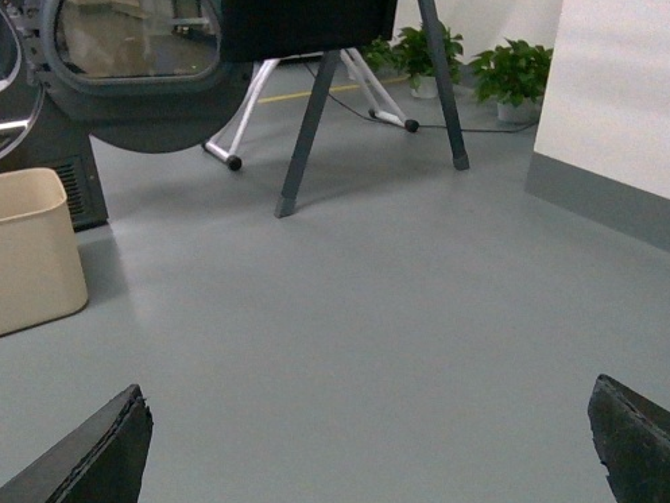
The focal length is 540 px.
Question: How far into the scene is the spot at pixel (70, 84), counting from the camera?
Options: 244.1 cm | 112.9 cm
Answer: 112.9 cm

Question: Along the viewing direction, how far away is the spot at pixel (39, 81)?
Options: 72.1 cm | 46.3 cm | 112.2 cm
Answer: 112.2 cm

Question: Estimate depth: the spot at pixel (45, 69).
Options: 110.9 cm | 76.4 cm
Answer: 110.9 cm

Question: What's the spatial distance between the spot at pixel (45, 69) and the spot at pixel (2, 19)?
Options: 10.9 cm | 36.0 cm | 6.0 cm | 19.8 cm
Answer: 19.8 cm

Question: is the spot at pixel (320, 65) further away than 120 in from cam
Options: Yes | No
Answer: No

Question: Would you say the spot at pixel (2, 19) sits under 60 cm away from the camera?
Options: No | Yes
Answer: No

